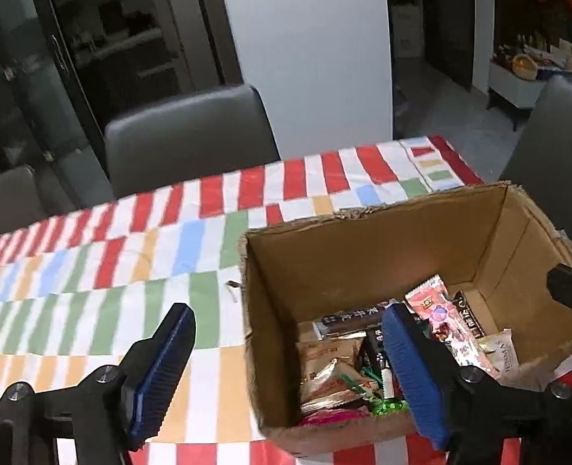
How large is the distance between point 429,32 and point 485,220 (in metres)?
3.32

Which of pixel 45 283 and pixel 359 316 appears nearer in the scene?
pixel 359 316

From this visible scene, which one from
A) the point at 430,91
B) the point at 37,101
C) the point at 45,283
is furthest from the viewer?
the point at 430,91

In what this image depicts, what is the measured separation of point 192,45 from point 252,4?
0.36 meters

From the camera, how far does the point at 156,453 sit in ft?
0.86

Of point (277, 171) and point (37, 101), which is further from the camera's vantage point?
point (37, 101)

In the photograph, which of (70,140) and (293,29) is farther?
(70,140)

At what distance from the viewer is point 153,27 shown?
2577 millimetres

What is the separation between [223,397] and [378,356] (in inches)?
6.24

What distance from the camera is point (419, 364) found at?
8.4cm

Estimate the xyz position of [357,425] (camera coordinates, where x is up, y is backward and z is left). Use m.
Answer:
(-0.097, -0.145, -0.036)

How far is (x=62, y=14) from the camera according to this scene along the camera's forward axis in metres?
2.35

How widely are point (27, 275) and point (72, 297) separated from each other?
16.9cm

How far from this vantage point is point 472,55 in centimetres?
208.6

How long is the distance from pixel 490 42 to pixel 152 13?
9.879 feet

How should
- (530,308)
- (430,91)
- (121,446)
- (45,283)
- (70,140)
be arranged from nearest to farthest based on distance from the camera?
(121,446)
(530,308)
(45,283)
(70,140)
(430,91)

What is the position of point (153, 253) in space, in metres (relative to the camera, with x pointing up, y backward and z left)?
(-0.032, -0.473, 0.199)

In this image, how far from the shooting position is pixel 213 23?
100.9 cm

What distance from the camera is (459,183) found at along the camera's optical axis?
1.529 feet

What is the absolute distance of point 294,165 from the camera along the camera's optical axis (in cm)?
56.9

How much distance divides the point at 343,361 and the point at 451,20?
3.08 metres

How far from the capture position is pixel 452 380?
0.07 m

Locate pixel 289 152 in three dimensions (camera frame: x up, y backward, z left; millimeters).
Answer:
(351, -1432, -14)
